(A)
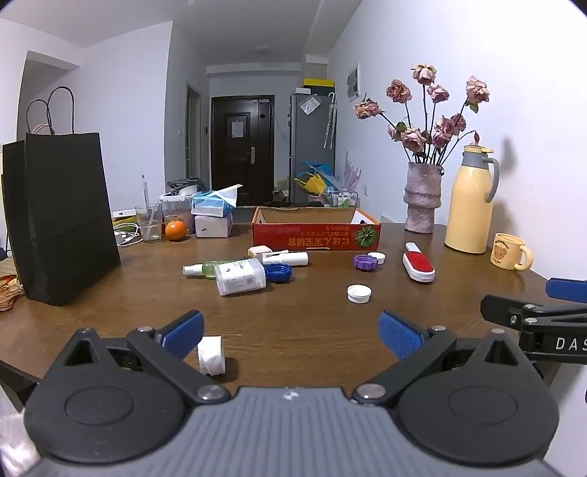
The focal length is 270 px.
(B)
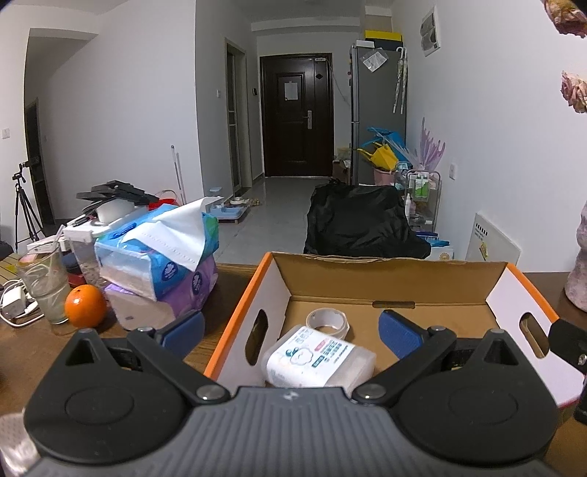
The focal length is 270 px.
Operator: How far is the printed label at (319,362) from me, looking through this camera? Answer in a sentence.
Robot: The camera is 209 millimeters from the printed label at (319,362).
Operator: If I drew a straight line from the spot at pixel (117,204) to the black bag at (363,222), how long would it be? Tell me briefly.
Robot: Looks like 1177 millimeters.
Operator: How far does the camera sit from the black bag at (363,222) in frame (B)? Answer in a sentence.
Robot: I'd say 1331 millimeters.
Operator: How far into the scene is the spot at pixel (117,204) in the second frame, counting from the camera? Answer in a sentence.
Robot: It's about 316 millimeters away.
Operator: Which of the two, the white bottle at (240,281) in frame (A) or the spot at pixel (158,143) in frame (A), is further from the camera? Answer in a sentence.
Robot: The spot at pixel (158,143) in frame (A) is further away.
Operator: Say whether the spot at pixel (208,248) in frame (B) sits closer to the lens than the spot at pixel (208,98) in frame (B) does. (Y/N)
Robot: Y
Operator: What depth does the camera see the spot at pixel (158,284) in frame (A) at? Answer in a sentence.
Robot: I'd say 498 millimeters.
